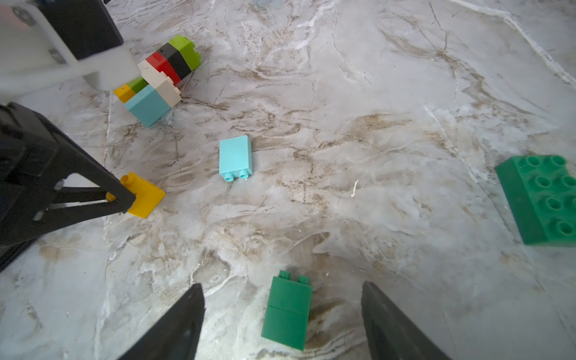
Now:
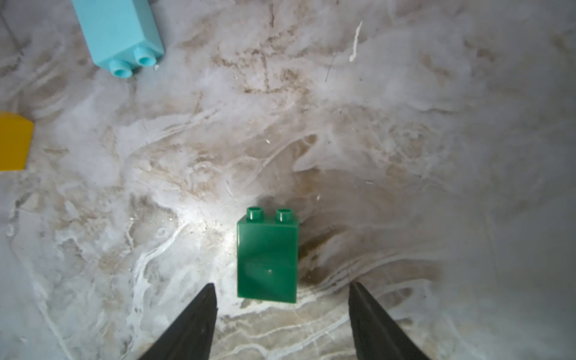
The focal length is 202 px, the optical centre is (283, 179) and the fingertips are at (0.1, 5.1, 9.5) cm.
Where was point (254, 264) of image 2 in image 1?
[278, 310]
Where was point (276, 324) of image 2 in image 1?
out of view
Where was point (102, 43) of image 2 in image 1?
[225, 164]
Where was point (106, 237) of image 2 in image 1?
[175, 274]
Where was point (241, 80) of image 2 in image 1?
[290, 194]
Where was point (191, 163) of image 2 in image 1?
[250, 235]
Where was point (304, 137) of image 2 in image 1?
[321, 232]
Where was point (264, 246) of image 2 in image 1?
[288, 297]
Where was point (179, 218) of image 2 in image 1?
[231, 270]
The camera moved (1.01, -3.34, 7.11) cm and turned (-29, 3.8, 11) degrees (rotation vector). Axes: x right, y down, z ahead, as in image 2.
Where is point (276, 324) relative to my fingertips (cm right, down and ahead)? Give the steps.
In image 1: out of view, so can't triangulate
Depth: about 12.2 cm
Right of the camera: about -0.4 cm
Down from the camera: about 8.2 cm
From the fingertips = (right, down, depth) - fingertips = (-0.4, 8.2, 12.2) - (0.1, 5.1, 9.5) = (-0.5, 3.1, 2.7) cm
If I closed now, would that point be between the fingertips? no
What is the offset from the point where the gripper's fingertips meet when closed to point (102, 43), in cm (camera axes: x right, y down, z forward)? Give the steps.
In image 1: (225, 164)
Lens distortion: small
Corrected for the turn = (225, 164) rotated by (29, -3.8, -11) degrees = (185, 62)
Disparity in x = 185 - 102 = 83 px
Pixels from centre = 185 - 283 = -98 px
Depth = (focal length * move right - pixels from centre * move ahead) / disparity = (202 * 1.01 - (-98) * 7.11) / 83 = (204.02 - (-696.78)) / 83 = 900.8 / 83 = 10.9 cm
Right of the camera: about -9.8 cm
Down from the camera: about -6.9 cm
From the fingertips = (right, down, depth) - fingertips = (-9.8, -6.9, 10.9) - (0.1, 5.1, 9.5) = (-9.9, -12.0, 1.4) cm
If I closed now, would that point be between the fingertips? no
